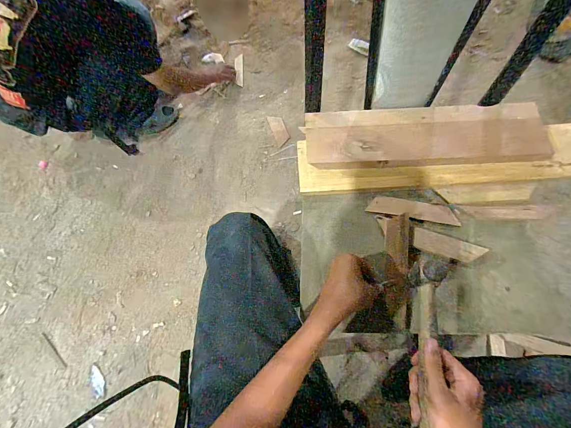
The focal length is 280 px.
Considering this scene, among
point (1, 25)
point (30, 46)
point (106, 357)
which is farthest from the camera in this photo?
point (106, 357)

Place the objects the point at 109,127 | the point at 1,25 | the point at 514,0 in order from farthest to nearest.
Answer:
the point at 109,127 > the point at 1,25 > the point at 514,0

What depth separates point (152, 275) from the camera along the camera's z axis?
0.919m

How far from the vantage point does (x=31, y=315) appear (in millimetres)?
904

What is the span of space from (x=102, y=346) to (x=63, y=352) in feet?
0.379

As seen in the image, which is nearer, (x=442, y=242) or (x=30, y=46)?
(x=442, y=242)

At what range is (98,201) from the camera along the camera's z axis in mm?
1012

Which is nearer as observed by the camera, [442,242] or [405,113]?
[442,242]

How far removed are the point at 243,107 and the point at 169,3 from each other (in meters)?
0.713

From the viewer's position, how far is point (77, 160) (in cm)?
106.1

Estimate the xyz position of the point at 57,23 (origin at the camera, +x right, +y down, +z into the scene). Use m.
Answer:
(-0.606, -0.508, 0.749)

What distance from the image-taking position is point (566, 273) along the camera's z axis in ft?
2.812

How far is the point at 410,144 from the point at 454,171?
0.092 meters

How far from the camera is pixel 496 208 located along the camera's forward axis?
1.607 feet

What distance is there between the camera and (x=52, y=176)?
40.73 inches

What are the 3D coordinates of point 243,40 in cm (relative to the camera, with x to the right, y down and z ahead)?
(-18.6, -76.8, 124.4)

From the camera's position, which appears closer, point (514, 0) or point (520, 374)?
point (520, 374)

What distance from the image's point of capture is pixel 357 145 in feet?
1.682

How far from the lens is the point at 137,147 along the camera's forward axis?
1071 mm

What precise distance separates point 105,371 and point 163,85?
3.287 feet

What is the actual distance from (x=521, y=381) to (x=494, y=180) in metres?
0.311

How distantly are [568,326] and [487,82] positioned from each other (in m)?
0.803

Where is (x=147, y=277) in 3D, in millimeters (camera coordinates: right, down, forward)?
(-452, 207, 919)
